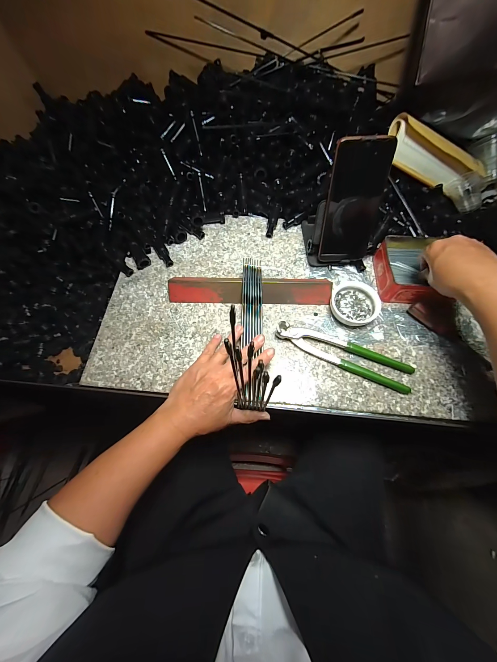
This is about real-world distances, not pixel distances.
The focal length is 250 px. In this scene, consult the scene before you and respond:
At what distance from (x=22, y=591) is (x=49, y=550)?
28 millimetres

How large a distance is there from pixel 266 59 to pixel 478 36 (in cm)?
31.4

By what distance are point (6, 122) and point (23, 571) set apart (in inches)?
29.09

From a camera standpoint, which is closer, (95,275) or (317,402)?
(317,402)

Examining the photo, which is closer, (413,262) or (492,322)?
(492,322)

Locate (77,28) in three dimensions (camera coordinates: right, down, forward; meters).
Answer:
(-0.331, -0.585, 0.492)

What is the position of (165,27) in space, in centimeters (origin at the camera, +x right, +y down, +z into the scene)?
(-15.1, -55.1, 46.2)

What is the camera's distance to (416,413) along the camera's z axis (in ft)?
1.134

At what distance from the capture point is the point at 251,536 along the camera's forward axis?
0.835 ft

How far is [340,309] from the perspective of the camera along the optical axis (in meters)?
0.403

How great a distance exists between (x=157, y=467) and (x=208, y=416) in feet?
0.258

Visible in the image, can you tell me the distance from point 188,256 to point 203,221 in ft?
0.232

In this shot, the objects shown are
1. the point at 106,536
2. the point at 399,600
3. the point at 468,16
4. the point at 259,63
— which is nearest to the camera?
the point at 399,600

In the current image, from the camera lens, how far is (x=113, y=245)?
46.3cm

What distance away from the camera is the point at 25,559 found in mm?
231

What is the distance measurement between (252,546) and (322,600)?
7.2 cm

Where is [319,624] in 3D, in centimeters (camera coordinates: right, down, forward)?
(5.0, 20.8, 18.0)

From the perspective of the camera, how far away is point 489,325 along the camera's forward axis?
278mm

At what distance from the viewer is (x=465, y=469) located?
69.8cm

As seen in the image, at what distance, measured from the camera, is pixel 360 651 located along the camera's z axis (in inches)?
6.42

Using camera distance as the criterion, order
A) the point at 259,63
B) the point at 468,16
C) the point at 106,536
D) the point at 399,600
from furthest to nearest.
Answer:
the point at 259,63 > the point at 468,16 > the point at 106,536 > the point at 399,600

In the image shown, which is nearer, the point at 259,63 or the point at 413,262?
the point at 413,262

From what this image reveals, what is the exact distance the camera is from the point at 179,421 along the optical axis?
0.311m
